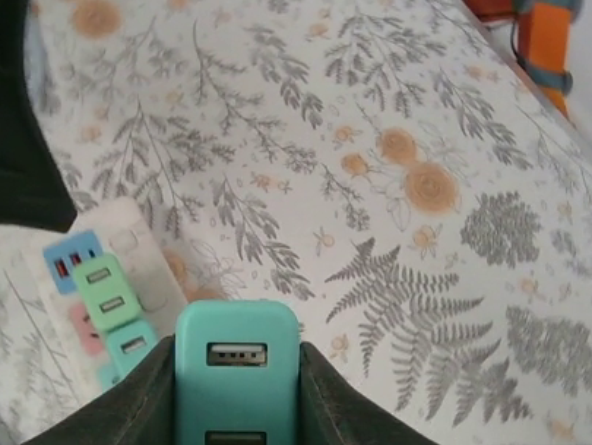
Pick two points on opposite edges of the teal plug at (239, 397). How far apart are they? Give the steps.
Actual span ≈ 2.5 cm
Opposite edges: (175, 396), (295, 398)
Span in the image = √((295 - 175)² + (398 - 396)²) = 120 px
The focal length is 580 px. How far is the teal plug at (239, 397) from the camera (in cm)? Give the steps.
Depth = focal length × actual span / span in the image = 580 × 2.5 / 120 = 12.1 cm
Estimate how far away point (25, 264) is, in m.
0.385
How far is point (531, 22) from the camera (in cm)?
47.0
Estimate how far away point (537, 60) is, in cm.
48.0
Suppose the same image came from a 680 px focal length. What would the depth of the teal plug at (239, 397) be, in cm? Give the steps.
Depth = focal length × actual span / span in the image = 680 × 2.5 / 120 = 14.2 cm
